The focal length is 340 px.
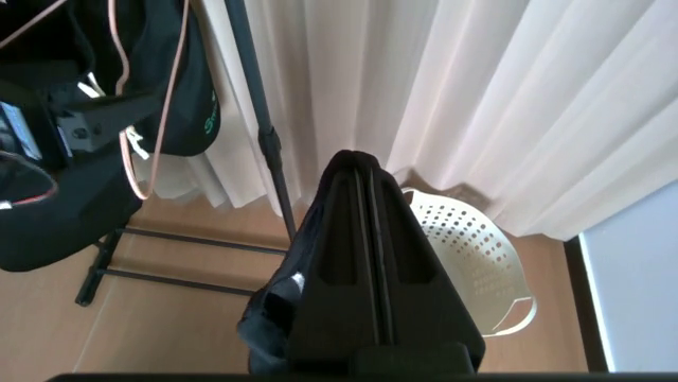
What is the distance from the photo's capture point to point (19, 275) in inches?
46.87

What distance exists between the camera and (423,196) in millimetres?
1020

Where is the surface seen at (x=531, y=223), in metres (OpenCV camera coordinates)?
(0.690, 0.111, 1.207)

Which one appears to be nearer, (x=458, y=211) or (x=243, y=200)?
(x=458, y=211)

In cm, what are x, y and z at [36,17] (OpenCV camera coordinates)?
(-36.5, -21.3, 41.8)

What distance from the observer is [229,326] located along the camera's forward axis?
1140 mm

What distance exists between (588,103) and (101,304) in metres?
1.511

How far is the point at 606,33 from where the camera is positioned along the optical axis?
59.2 centimetres

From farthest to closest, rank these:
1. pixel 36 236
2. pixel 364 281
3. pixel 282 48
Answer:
pixel 282 48 → pixel 36 236 → pixel 364 281

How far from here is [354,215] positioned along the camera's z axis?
3.91 inches

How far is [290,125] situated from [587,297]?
3.775ft

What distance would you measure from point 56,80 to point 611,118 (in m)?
1.001

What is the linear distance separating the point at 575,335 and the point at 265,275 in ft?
3.594

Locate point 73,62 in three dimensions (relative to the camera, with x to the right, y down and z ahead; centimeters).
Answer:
(-32.7, -16.2, 42.7)

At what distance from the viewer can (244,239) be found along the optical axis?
128.4 centimetres

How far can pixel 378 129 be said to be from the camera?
89.0 centimetres

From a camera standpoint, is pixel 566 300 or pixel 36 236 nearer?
pixel 36 236

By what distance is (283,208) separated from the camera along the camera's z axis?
0.712 m

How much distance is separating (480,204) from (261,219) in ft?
2.622

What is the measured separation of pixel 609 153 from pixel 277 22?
0.849 meters

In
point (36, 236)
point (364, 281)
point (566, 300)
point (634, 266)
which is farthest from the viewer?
point (566, 300)

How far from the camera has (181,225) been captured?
50.96 inches

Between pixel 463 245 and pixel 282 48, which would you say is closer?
pixel 282 48
